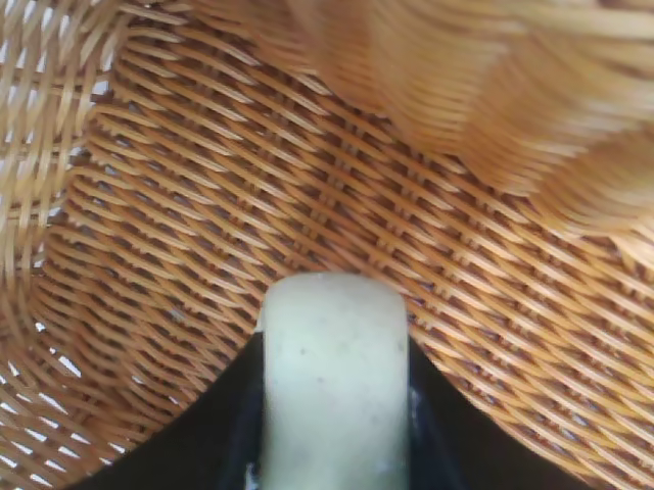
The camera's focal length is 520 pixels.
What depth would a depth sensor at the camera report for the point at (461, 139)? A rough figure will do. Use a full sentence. The camera sees the point at (461, 139) at a depth of 13 cm.
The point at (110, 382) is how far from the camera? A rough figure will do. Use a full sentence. The distance from the camera to the point at (110, 382) comes out to 18 cm.
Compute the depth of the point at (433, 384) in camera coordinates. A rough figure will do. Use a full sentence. The range from the camera to the point at (433, 384) is 9 cm.
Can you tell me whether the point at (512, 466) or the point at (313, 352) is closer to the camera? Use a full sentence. From the camera's viewpoint, the closer of the point at (512, 466) and the point at (313, 352) is the point at (512, 466).
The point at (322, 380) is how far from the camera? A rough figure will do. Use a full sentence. The range from the camera to the point at (322, 380) is 9 cm.
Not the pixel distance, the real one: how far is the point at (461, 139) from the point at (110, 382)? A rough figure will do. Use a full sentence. The point at (461, 139) and the point at (110, 382) sit about 14 cm from each other.
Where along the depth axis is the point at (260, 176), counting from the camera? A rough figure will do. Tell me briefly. The scene depth at the point at (260, 176) is 16 cm.
